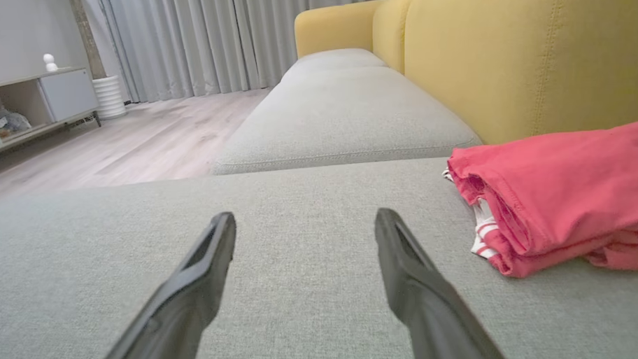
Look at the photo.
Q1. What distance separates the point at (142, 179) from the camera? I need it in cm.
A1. Approximately 159.0cm.

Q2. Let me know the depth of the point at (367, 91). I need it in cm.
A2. Approximately 99.9cm.

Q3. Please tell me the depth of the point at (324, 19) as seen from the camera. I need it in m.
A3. Approximately 2.701m.

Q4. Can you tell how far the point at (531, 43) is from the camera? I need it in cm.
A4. Approximately 55.8cm.

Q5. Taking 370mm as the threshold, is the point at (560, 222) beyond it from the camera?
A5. No.

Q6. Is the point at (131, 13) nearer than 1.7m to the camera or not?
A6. No.

